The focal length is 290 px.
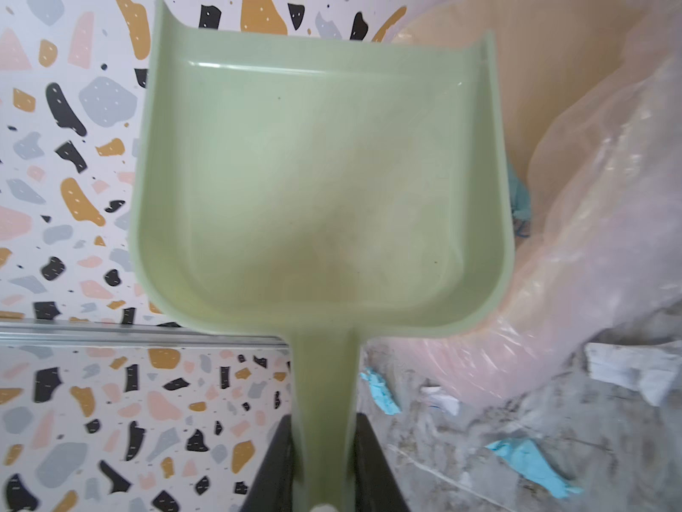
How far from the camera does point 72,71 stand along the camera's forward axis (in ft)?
1.063

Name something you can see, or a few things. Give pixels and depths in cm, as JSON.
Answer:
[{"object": "dustpan", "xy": [316, 177], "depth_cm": 11.4}]

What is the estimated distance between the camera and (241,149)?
0.112 meters

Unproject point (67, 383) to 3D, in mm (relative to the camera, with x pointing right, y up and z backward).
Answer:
(-484, -210, -463)

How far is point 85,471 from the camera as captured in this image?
40.5 centimetres

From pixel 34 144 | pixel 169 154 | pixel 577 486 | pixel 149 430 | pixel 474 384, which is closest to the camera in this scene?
pixel 169 154

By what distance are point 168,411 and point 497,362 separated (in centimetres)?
60.7

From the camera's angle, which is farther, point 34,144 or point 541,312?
point 34,144

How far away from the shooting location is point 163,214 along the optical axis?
0.312 ft

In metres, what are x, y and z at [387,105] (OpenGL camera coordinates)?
(0.018, 0.057, -0.122)

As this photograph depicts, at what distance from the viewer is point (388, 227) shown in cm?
11.5

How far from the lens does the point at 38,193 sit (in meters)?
0.374

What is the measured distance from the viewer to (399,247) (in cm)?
11.4

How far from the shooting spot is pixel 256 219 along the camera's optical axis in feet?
0.358

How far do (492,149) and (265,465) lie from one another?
0.117 m

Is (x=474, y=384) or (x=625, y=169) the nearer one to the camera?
(x=625, y=169)

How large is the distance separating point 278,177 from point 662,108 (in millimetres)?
154

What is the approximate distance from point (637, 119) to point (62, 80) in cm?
51.0
